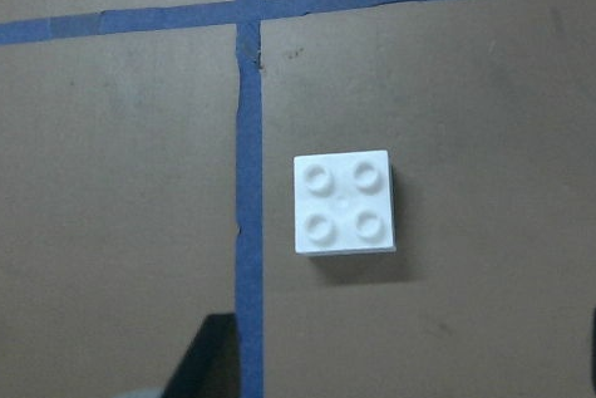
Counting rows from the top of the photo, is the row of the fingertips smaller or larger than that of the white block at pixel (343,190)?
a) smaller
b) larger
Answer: b) larger
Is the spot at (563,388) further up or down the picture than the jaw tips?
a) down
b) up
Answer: a) down
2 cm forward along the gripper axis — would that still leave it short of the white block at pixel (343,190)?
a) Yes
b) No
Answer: a) Yes
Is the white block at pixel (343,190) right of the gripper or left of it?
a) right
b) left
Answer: b) left
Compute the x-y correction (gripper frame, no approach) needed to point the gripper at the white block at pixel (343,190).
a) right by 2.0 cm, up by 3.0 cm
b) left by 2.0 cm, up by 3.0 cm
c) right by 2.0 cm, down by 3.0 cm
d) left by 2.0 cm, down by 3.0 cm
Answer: b) left by 2.0 cm, up by 3.0 cm
